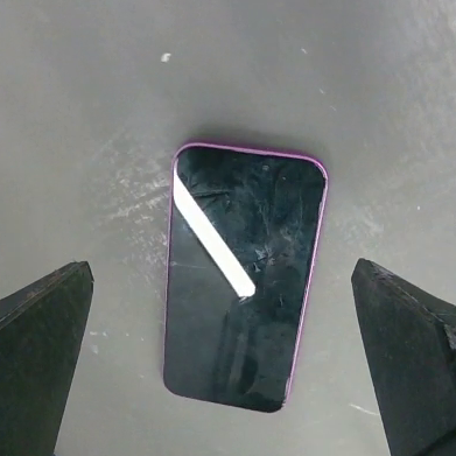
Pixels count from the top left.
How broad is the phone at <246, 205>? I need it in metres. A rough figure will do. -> 0.07 metres
